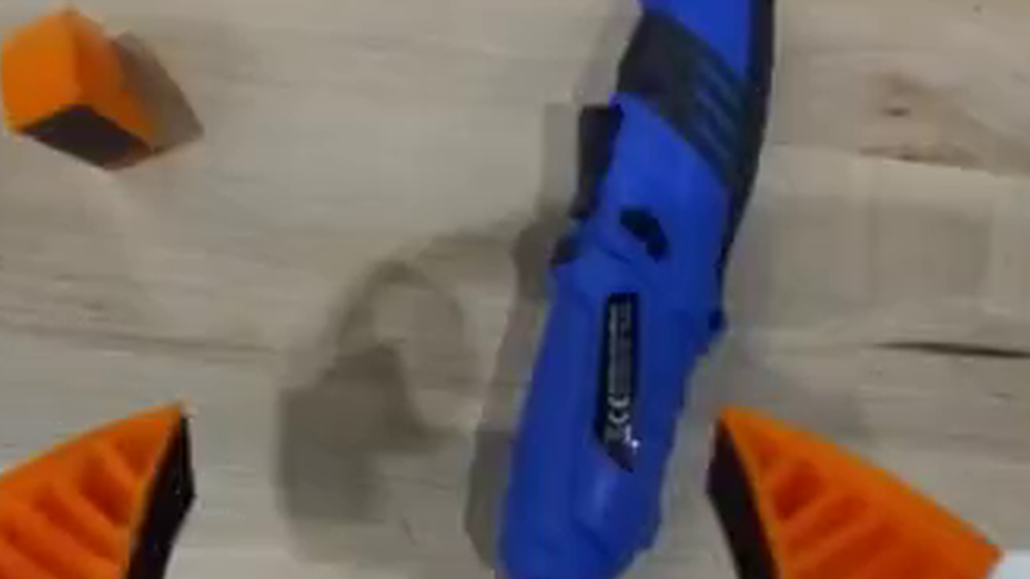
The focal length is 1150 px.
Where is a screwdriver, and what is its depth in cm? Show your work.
Position in the image: (637, 287)
Endpoints: (548, 284), (723, 321)
Span in pixels = sqrt((723 - 548)^2 + (321 - 284)^2) = 179 px
True span ≈ 5.4 cm
Distance = focal length * true span / span in pixels = 1150 * 5.4 / 179 = 34.7 cm
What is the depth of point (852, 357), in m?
0.376
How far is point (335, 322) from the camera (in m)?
0.374
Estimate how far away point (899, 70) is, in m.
0.371
